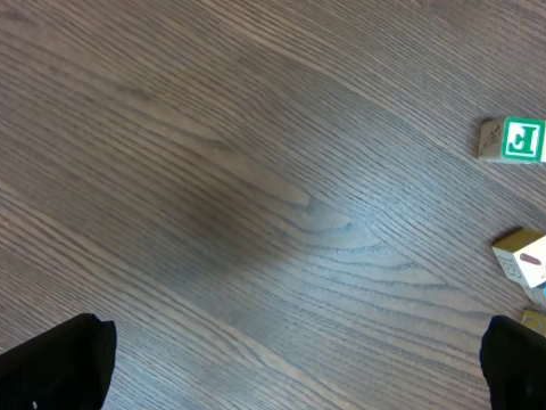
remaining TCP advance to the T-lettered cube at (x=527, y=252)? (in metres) around 0.157 metres
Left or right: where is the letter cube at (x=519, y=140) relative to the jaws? right
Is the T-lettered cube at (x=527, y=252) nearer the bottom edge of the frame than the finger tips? no
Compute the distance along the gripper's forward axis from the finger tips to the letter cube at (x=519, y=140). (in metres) around 0.187 metres
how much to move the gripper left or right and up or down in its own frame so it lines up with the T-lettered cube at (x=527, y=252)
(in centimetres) right 17.9 centimetres / down 7.7 centimetres
